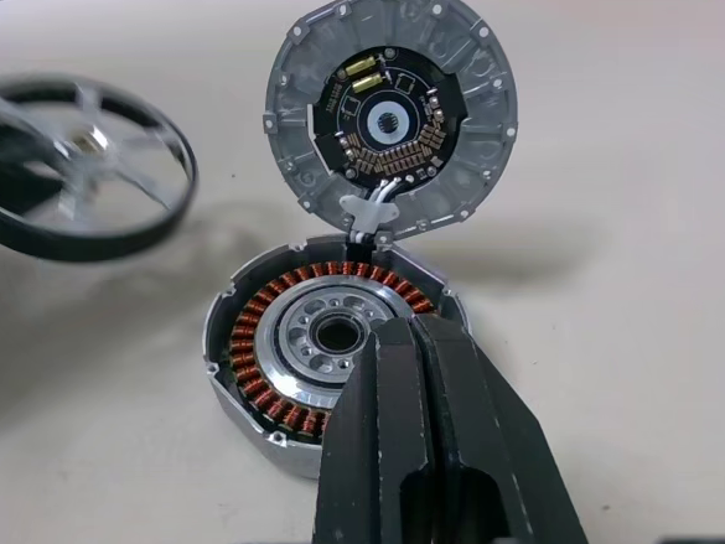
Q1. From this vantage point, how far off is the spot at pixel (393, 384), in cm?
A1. 7.4 cm

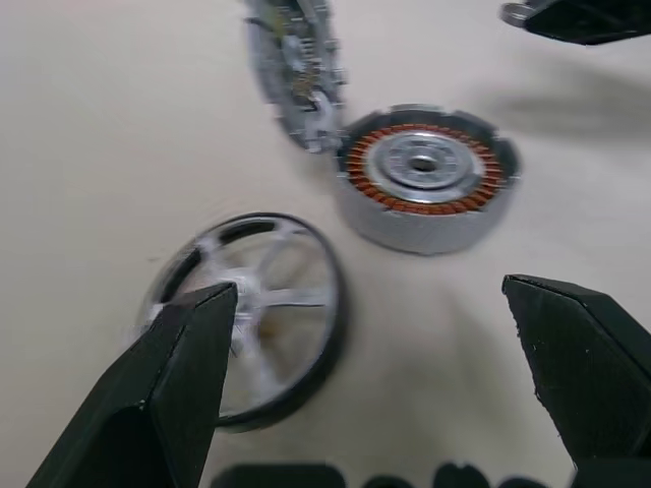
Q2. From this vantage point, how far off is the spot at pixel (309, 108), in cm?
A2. 17.7 cm

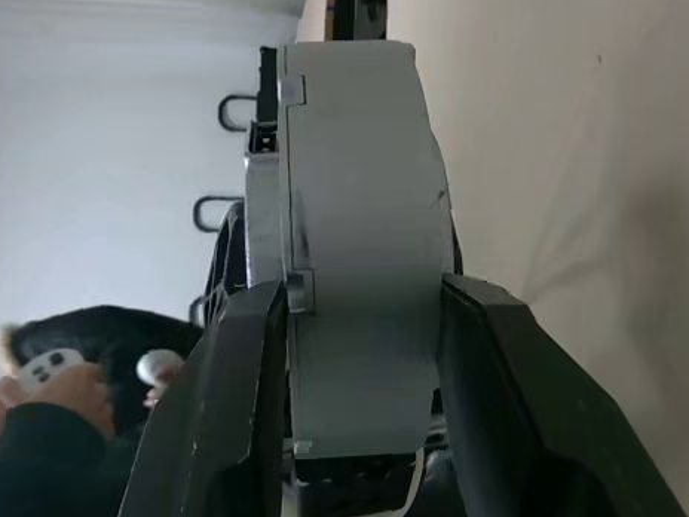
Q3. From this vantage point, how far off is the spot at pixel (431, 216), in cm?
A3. 9.5 cm

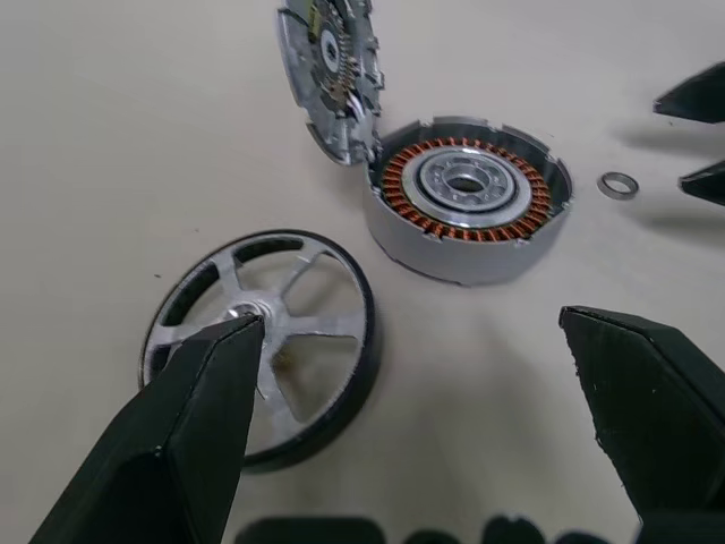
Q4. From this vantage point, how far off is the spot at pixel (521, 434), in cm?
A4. 14.5 cm

